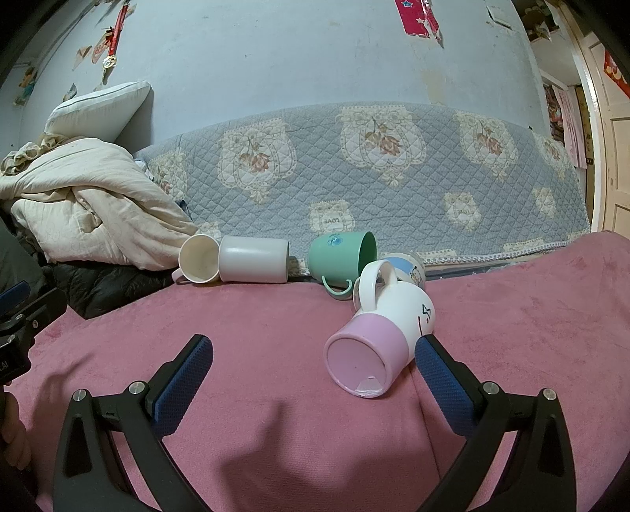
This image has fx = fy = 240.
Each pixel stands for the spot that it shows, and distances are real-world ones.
Input: From the spot at pixel column 441, row 115, how far is the spot at pixel column 211, row 321? Roughly is fine.
Output: Approximately 0.62 m.
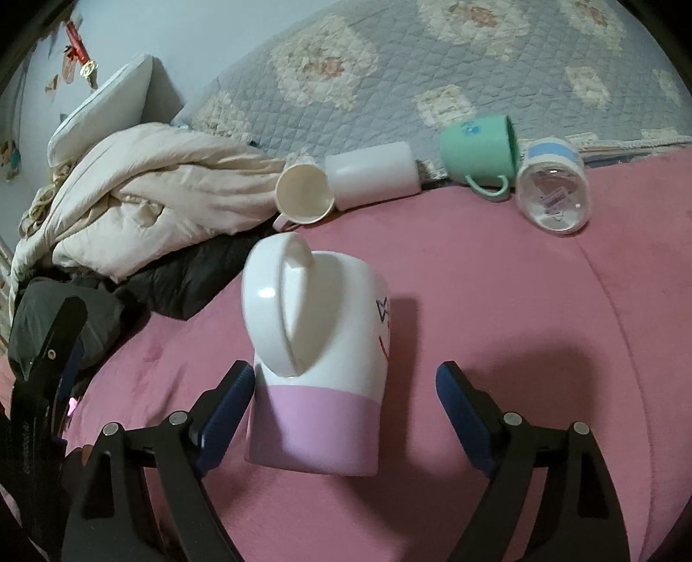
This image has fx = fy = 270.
Input: From the spot at pixel column 293, row 337, how far is the spot at pixel column 441, row 165? Roughly is fine.
Output: Approximately 0.33 m.
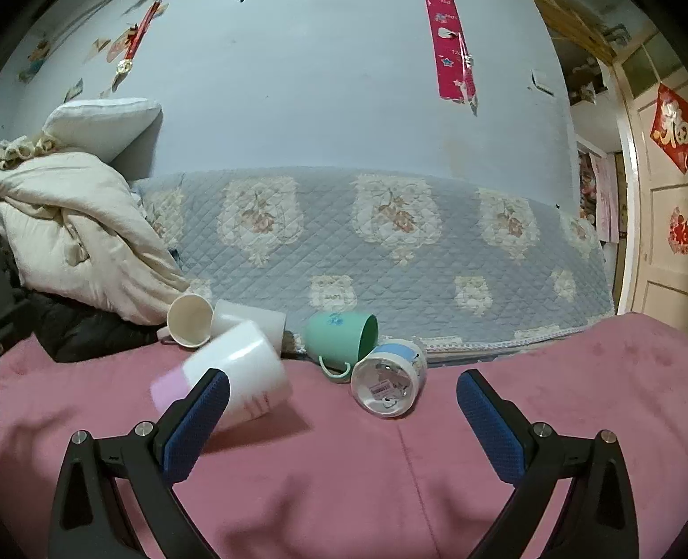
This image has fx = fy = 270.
Input: From the spot at pixel column 287, row 219, how far is the spot at pixel column 336, row 231? Roughly is fine.
Output: Approximately 0.10 m.
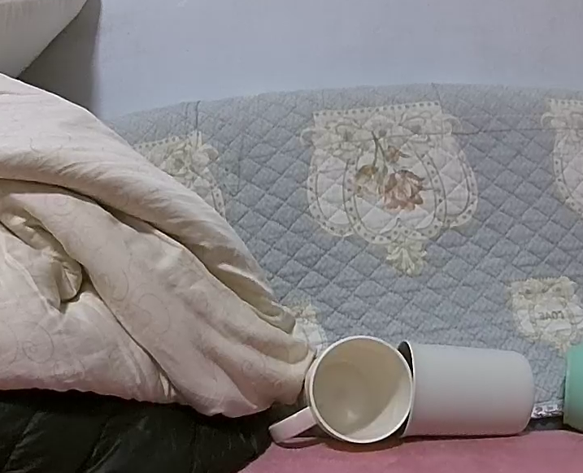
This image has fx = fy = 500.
Input: From the spot at pixel column 471, row 318, how far is the spot at pixel column 559, row 347? Roughly is fine.
Output: Approximately 0.10 m.
